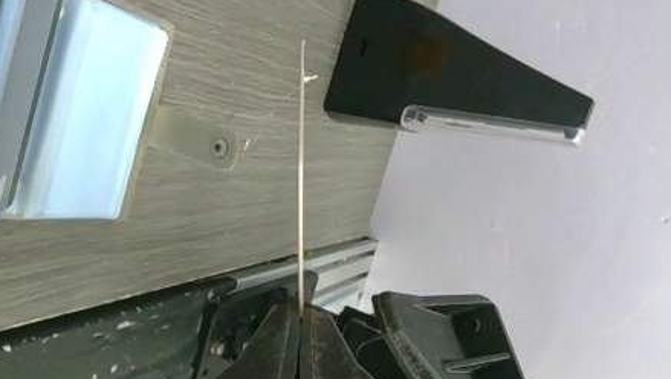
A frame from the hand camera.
Between the spot at pixel (256, 306) and the spot at pixel (364, 288), the one that comes first in depth is the spot at pixel (256, 306).
From the spot at pixel (283, 185) to the spot at pixel (317, 196) it is eight centimetres.
The camera's distance to the spot at pixel (283, 185) comes out to fifty-three centimetres.
Of the pair the spot at pixel (109, 61) and the spot at pixel (115, 330), the one farther out is the spot at pixel (115, 330).
The camera's distance to the spot at pixel (317, 196) comes out to sixty-one centimetres.
Relative to the camera, the spot at pixel (89, 335) sits at a depth of thirty-five centimetres.
